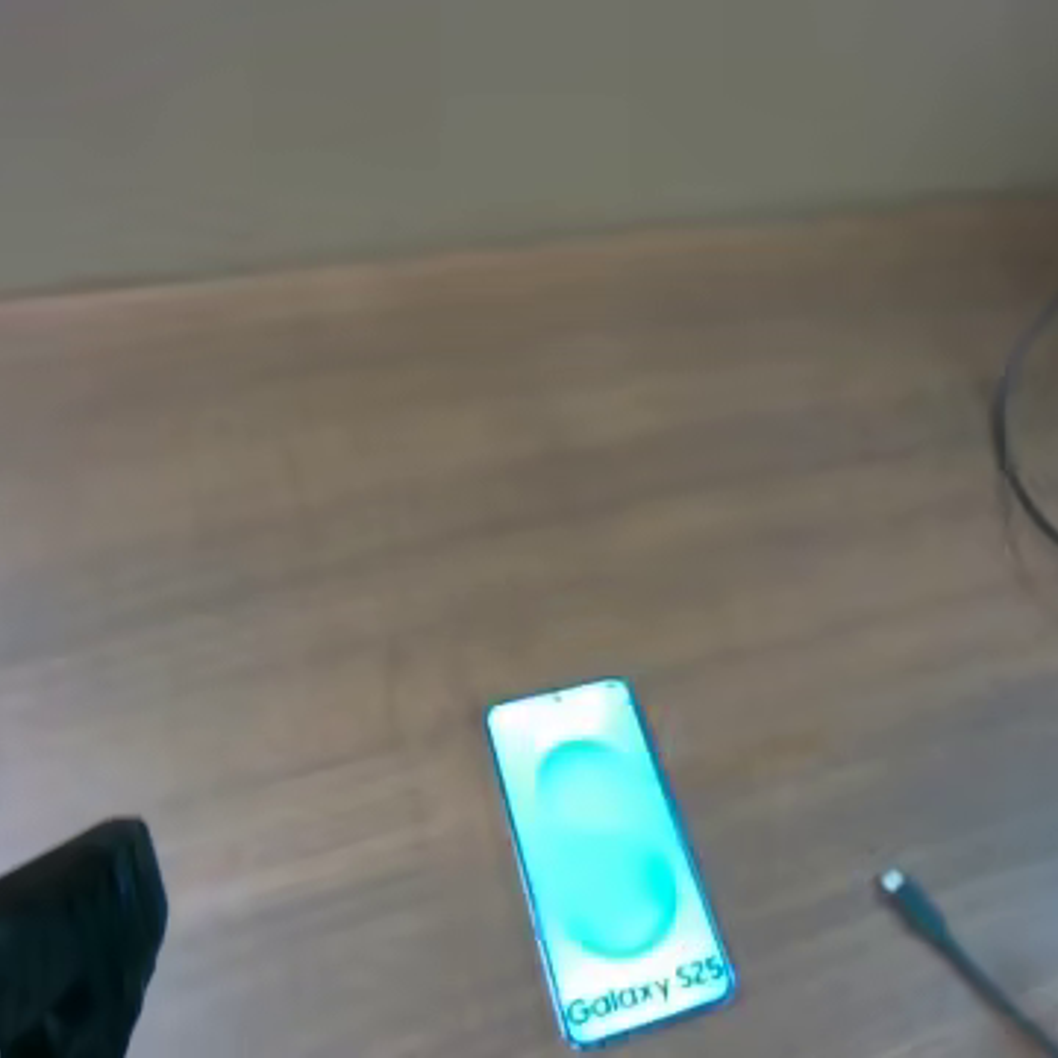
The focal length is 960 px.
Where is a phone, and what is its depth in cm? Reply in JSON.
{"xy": [639, 968], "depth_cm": 37.8}
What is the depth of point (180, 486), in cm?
48.4
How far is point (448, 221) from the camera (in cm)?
60.7
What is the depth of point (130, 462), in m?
0.488
